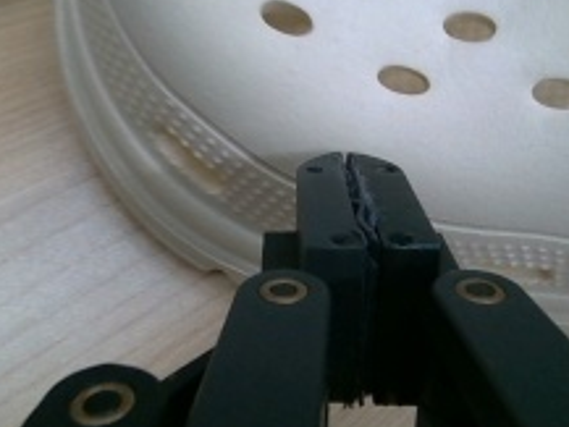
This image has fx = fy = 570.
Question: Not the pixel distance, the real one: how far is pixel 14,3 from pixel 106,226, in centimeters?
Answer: 7.0 cm.

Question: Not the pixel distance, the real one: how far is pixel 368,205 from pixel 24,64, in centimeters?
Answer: 11.0 cm.

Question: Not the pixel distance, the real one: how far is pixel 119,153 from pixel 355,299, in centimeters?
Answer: 7.5 cm.

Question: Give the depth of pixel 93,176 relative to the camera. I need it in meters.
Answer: 0.148 m.

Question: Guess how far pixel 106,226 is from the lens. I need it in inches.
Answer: 5.7 in.

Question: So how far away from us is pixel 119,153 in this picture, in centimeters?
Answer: 13.3 cm.

